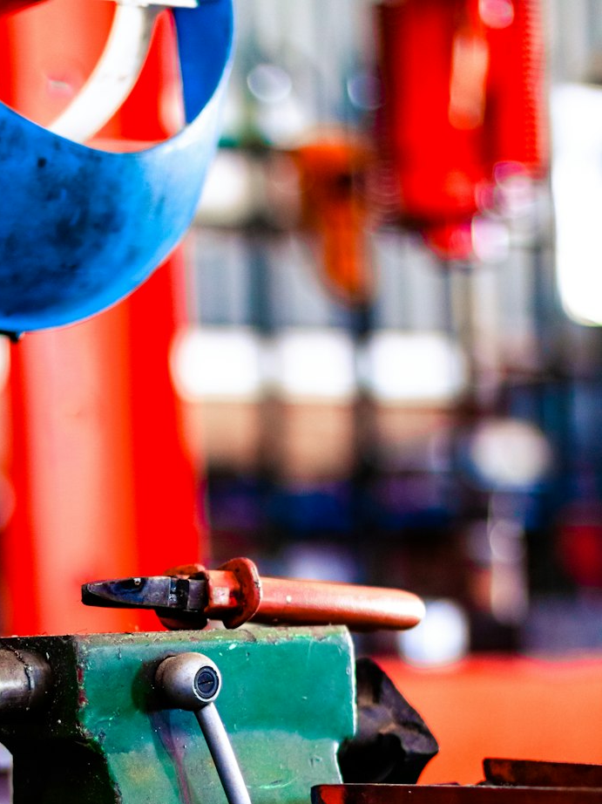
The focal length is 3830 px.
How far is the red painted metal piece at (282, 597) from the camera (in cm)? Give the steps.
Endpoints: (170, 572), (423, 615)
Physical size ~ 13.4 cm
Size in the image = sqrt((423 - 170)**2 + (615 - 572)**2) = 257 px
Depth = focal length * physical size / size in the image = 3830 * 13.4 / 257 = 199.7 cm
